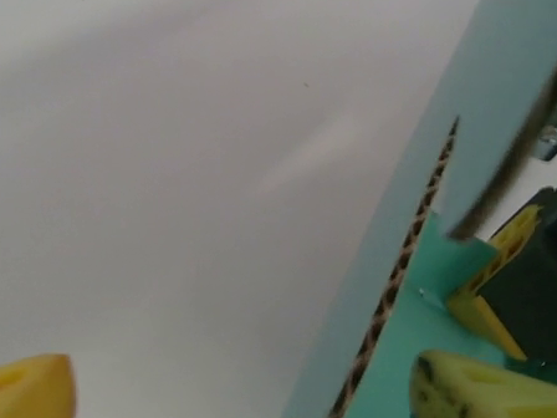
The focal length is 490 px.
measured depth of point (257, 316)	0.286 m
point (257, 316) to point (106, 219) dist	0.110 m
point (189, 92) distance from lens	0.344 m
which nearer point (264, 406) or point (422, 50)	Point (264, 406)
